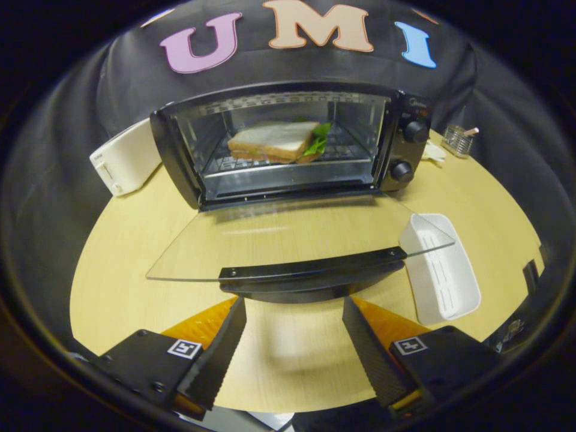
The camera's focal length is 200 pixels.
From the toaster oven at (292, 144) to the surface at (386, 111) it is 0.131m.
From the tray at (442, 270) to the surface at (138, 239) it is 0.474m.
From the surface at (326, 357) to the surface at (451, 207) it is 0.348m.
